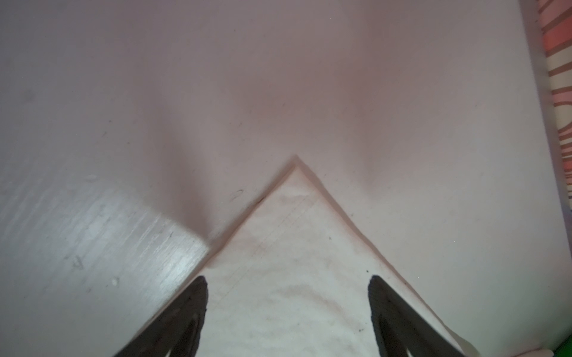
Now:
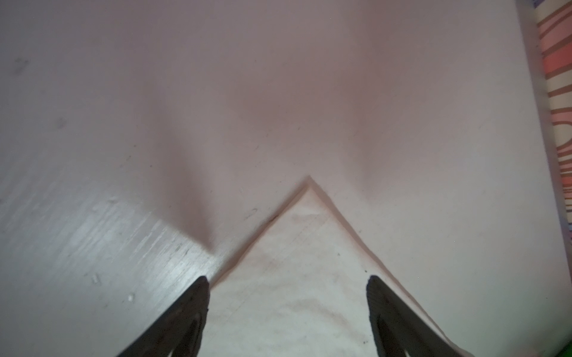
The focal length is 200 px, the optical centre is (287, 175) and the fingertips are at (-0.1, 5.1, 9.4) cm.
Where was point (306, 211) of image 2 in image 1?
[293, 192]
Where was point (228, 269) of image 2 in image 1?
[215, 253]
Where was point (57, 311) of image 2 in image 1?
[38, 296]
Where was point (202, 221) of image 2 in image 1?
[185, 203]
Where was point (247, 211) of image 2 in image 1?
[233, 193]
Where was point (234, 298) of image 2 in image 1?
[223, 283]
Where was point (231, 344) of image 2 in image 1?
[221, 330]
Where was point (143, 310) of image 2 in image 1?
[129, 295]
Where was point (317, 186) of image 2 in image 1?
[305, 166]
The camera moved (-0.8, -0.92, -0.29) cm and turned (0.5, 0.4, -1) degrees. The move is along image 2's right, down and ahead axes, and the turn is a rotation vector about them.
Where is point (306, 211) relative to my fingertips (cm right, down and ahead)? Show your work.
Same point in image 1: (293, 192)
Lens distortion: small
Without the rotation = (293, 192) rotated by (-0.5, -0.4, 1) degrees = (291, 194)
Shift in y = 194 - 211 = -17 px
Pixels from centre = 194 - 175 = 19 px
Depth = (focal length * move down - pixels from centre * move ahead) / shift = (200 * (-0.92) - 19 * (-0.29)) / (-17) = (-184 - (-5.51)) / (-17) = -178.49 / (-17) = 10.5 cm
Right of the camera = (x - centre x) * depth / focal length = (306 - 287) * 10.5 / 200 = 1.0 cm
Down from the camera = (y - centre y) * depth / focal length = (211 - 175) * 10.5 / 200 = 1.9 cm
From the fingertips = (right, down, depth) - fingertips = (1.0, 1.9, 10.5) - (-0.1, 5.1, 9.4) = (1.1, -3.2, 1.1) cm
Between the fingers? no
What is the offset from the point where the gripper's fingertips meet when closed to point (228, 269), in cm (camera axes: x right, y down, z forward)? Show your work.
Same point in image 1: (215, 253)
Lens distortion: small
Without the rotation = (215, 253) rotated by (-0.5, -0.4, 1) degrees = (212, 254)
Shift in x = 212 - 228 = -16 px
Pixels from centre = 212 - 287 = -75 px
Depth = (focal length * move right - pixels from centre * move ahead) / shift = (200 * (-0.8) - (-75) * (-0.29)) / (-16) = (-160 - 21.75) / (-16) = -181.75 / (-16) = 11.4 cm
Right of the camera ~ -3.3 cm
Down from the camera ~ 5.0 cm
From the fingertips = (right, down, depth) - fingertips = (-3.3, 5.0, 11.4) - (-0.1, 5.1, 9.4) = (-3.2, -0.1, 2.0) cm
Between the fingers? no
